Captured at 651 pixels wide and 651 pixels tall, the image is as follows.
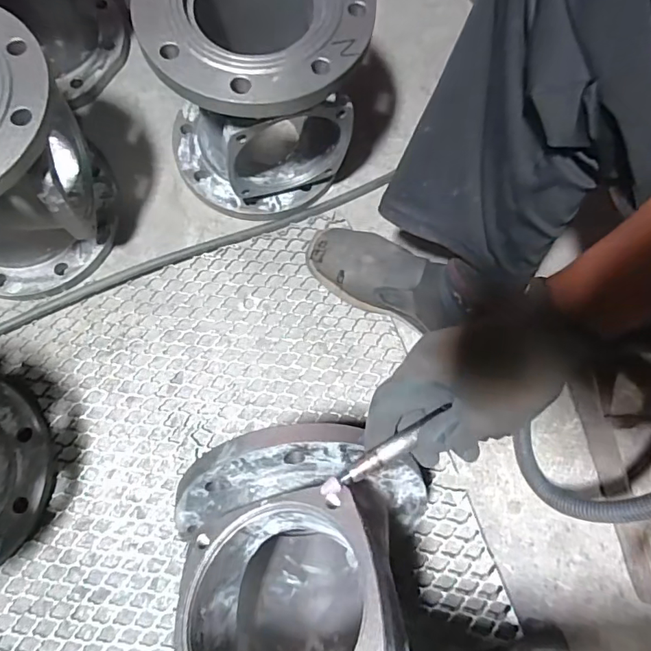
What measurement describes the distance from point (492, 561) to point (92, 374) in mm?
542

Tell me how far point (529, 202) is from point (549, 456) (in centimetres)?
35.5

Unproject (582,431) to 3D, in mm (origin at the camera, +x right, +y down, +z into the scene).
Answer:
(323, 134, 671)

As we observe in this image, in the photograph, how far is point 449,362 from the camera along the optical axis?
0.332m

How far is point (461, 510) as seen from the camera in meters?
0.614

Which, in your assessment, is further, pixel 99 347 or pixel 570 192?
pixel 99 347

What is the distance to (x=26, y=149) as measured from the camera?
0.425 meters

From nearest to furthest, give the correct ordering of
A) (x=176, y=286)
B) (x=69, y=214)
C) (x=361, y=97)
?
(x=69, y=214) < (x=176, y=286) < (x=361, y=97)

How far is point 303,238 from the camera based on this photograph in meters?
0.697

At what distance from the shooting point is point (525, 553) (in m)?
0.626

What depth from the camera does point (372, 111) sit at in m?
0.767

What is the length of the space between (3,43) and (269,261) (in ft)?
1.243

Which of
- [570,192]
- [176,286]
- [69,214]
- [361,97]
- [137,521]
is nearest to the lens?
[570,192]

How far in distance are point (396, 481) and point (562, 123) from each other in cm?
32.5

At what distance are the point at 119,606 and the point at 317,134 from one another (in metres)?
0.636

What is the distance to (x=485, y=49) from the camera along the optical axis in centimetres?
43.5

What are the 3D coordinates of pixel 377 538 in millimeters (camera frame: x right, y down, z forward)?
(43, 186, 443)

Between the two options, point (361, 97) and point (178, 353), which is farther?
point (361, 97)

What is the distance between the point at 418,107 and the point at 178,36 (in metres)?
0.429

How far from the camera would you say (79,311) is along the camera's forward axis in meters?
0.637

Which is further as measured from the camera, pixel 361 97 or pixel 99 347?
pixel 361 97

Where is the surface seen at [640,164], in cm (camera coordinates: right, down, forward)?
(23.2, -12.1, 39.4)

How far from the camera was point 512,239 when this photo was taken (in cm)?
50.9
